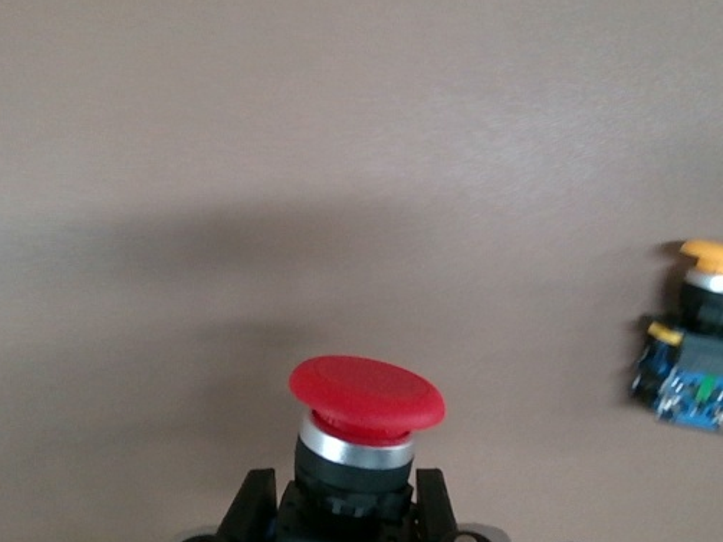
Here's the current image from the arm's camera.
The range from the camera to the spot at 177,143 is 243 mm.
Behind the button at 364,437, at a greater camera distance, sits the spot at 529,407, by 131 mm.
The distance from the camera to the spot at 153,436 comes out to 261 mm.
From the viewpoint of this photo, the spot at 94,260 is 251 mm away.
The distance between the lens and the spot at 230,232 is 247 mm.
